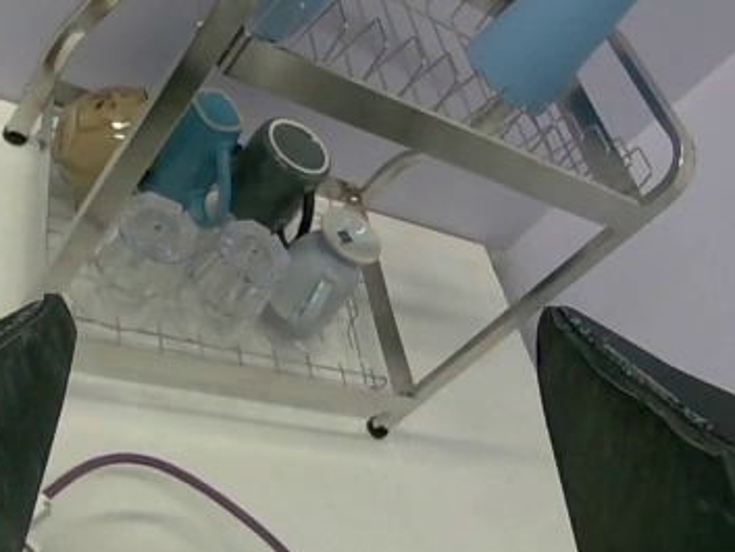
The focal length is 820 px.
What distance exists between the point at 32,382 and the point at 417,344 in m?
0.856

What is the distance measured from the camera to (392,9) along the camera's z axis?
821 mm

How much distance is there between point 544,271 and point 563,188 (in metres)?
0.613

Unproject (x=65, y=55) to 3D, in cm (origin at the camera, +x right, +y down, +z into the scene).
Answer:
(-26.5, -19.4, 69.3)

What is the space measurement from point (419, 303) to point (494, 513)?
0.268m

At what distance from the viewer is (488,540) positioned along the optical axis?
85.8cm

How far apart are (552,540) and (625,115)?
52.9 centimetres

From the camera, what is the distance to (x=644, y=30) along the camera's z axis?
93.8cm

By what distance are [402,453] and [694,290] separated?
1.370 ft

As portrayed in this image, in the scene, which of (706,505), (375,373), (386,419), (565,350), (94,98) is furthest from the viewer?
(375,373)

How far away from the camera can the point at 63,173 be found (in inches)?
27.42

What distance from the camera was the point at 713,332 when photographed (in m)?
0.969

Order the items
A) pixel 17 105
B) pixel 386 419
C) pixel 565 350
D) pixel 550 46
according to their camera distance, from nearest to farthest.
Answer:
pixel 565 350 → pixel 550 46 → pixel 17 105 → pixel 386 419

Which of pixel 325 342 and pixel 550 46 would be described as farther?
pixel 325 342

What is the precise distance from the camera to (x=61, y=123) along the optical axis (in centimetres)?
68.8

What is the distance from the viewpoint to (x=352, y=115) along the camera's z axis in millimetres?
477

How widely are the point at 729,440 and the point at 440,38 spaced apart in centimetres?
81.2

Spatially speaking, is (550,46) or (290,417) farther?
(290,417)

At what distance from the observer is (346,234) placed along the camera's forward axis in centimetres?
76.9

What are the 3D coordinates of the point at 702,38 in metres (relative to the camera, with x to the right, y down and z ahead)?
(0.402, -0.285, 0.973)

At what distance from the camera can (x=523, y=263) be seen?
3.986ft

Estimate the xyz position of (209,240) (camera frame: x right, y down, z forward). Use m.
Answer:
(-0.131, -0.030, 0.672)

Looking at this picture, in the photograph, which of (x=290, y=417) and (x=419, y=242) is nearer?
(x=290, y=417)
